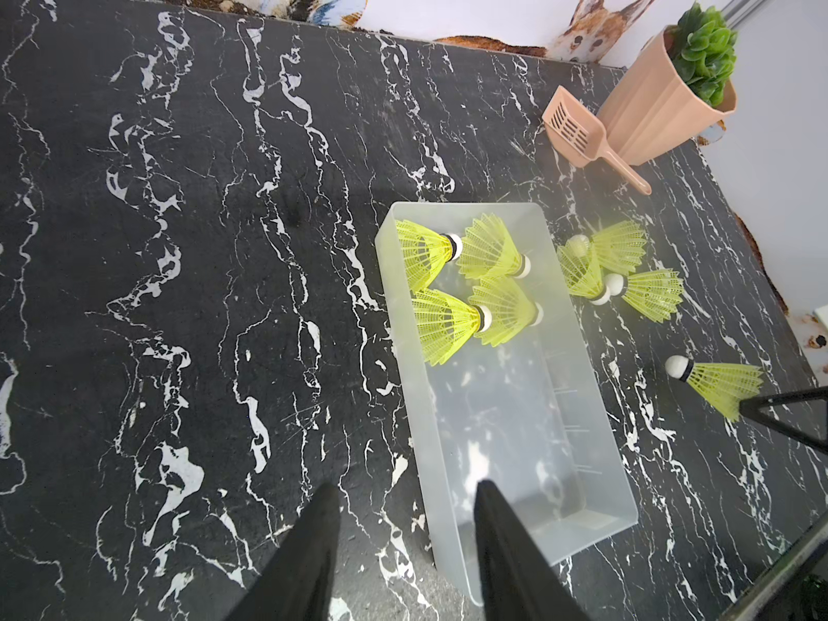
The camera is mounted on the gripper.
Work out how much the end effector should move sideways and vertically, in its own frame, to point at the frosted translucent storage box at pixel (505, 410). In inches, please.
3.7 right, 6.1 down
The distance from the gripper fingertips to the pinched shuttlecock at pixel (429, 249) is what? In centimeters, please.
22.6
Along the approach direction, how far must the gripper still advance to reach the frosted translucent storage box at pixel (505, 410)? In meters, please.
0.198
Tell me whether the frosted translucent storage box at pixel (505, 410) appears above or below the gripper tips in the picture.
above
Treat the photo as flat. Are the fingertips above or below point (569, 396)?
below
